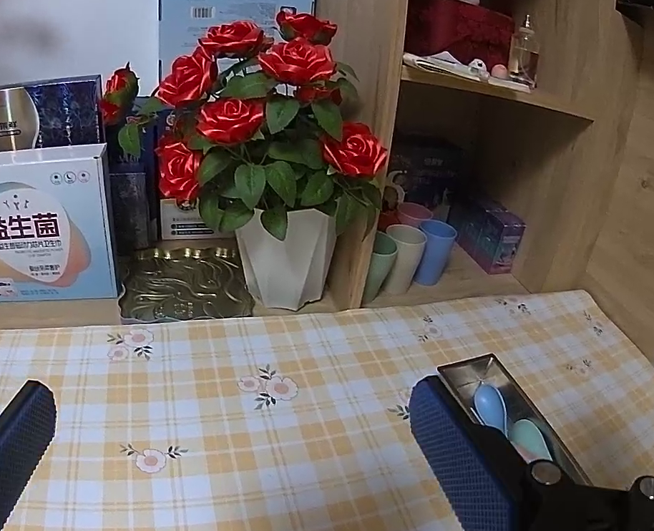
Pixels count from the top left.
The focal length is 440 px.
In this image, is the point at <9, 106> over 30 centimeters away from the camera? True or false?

True.

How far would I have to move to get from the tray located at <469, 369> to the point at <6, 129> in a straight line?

Approximately 76.6 centimeters.

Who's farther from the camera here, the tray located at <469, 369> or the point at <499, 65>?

The point at <499, 65>.

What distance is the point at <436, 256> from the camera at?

Approximately 77.0 centimeters.

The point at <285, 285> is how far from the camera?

Approximately 64.2 centimeters.

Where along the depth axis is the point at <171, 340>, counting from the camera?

Approximately 54.3 centimeters.

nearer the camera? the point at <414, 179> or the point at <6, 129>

The point at <6, 129>.

